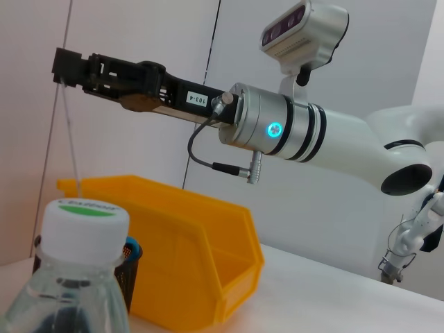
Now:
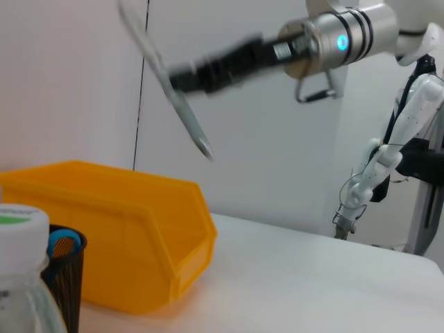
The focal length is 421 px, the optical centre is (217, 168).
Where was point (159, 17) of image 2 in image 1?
[223, 46]
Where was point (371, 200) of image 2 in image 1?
[421, 249]
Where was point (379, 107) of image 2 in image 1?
[436, 153]
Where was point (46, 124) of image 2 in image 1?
[109, 138]
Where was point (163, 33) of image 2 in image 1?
[225, 61]
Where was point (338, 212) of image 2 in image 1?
[384, 258]
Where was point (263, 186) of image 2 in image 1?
[311, 221]
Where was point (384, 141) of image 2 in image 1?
[439, 189]
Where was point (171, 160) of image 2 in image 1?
[220, 185]
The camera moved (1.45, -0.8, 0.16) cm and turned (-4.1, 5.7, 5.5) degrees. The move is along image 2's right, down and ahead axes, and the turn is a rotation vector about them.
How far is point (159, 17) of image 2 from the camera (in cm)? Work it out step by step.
Same point in image 1: (223, 46)
Lens distortion: small
Corrected for the turn = (223, 46) rotated by (4.1, -5.7, -5.5) degrees = (167, 14)
Parallax in x = 167 - 159 = 8 px, too small to triangulate
Depth ~ 84.2 cm
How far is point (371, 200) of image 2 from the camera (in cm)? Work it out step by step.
Same point in image 1: (421, 249)
Lens distortion: small
Corrected for the turn = (421, 249) rotated by (4.1, -5.7, -5.5) degrees = (375, 199)
Parallax in x = 375 - 371 = 4 px, too small to triangulate
Depth ~ 200.0 cm
